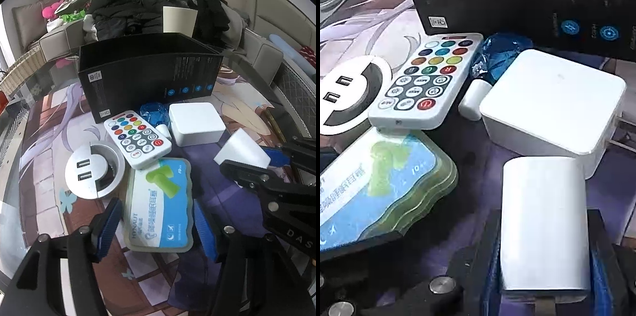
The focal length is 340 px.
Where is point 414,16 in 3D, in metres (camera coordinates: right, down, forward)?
(-0.052, -0.106, 0.242)

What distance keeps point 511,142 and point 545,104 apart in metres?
0.02

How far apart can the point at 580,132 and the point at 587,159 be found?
0.01 m

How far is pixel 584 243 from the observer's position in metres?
0.09

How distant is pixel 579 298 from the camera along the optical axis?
0.09 metres

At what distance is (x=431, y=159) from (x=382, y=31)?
0.480ft

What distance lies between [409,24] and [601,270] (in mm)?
218

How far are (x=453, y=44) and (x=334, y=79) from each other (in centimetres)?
7.8

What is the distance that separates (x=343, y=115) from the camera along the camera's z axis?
0.18m

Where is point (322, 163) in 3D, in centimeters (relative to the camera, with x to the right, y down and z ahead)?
(-8.2, 0.4, 16.6)

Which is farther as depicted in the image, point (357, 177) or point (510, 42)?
point (510, 42)

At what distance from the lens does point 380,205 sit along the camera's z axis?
141 mm

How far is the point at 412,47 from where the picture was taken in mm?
221

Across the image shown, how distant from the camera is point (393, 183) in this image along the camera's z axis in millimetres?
145

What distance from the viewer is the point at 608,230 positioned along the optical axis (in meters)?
0.13

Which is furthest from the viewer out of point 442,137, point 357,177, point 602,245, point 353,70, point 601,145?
point 353,70

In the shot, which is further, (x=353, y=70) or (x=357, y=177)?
(x=353, y=70)

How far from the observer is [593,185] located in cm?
14.3

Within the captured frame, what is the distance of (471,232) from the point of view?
0.479 feet

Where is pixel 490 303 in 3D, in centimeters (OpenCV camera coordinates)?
(0.2, 3.7, 8.2)

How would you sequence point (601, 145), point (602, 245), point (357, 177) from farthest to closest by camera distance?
point (357, 177), point (601, 145), point (602, 245)

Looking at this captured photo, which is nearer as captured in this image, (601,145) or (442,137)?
(601,145)
